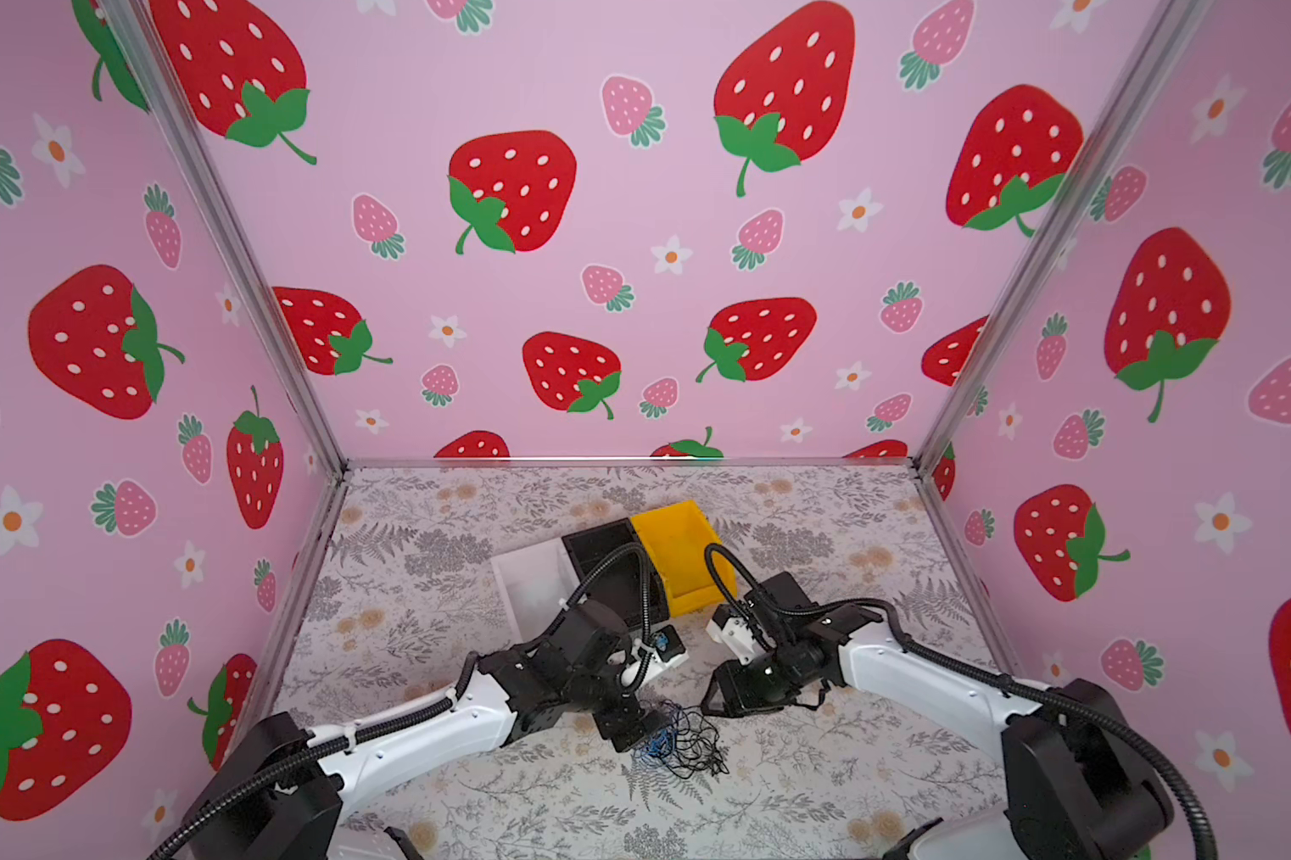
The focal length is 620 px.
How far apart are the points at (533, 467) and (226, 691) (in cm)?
63.6
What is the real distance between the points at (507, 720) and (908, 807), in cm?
59.8
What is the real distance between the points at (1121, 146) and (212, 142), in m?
1.194
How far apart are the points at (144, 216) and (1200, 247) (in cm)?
123.6
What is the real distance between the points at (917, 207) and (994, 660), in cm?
69.7
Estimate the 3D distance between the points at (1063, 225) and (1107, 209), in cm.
5.4
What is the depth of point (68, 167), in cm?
65.1
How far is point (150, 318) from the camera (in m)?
0.763
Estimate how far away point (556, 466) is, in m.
1.231
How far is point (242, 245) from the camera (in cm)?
90.6
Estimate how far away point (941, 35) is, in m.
0.743
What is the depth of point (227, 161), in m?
0.839
